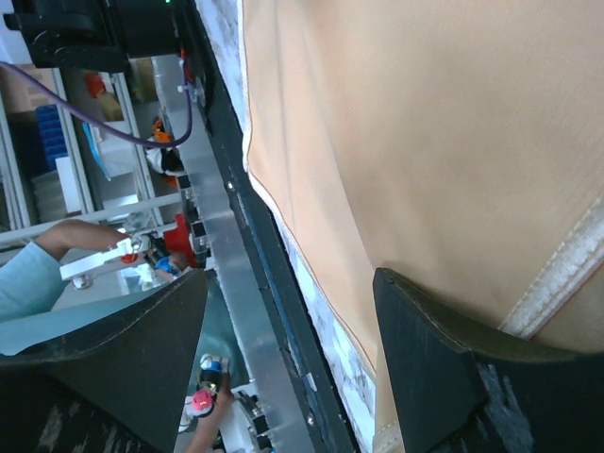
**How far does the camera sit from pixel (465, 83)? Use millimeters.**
The camera is 90 mm from pixel (465, 83).

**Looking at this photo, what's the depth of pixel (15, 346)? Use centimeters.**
Pixel (15, 346) sits about 72.7 cm away.

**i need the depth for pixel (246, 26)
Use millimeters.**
Around 221 mm.

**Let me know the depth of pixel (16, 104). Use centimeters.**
I'd estimate 201.8 cm.

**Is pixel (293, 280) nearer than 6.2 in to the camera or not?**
no

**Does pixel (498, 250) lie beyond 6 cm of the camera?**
yes

